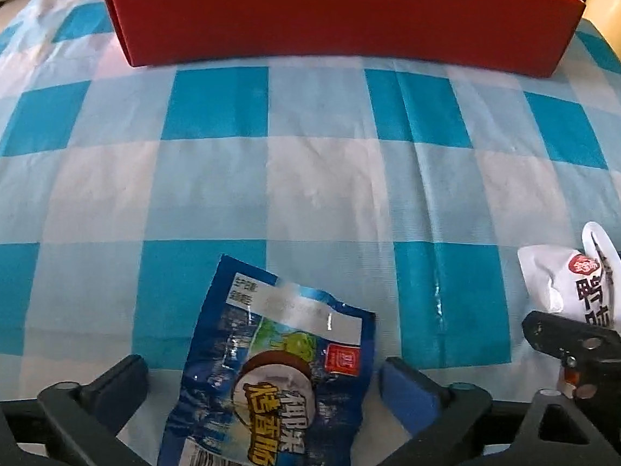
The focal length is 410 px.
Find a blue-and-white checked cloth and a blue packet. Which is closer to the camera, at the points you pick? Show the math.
Blue-and-white checked cloth: pixel (78, 192), depth ≈ 18.5 cm
Blue packet: pixel (276, 373), depth ≈ 13.2 cm
Comparison: 13.2 < 18.5
Closer to the camera: blue packet
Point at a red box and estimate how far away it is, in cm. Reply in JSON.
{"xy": [267, 1], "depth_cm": 17.9}
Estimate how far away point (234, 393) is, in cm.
13.0
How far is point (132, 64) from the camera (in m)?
0.211
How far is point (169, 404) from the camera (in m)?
0.151
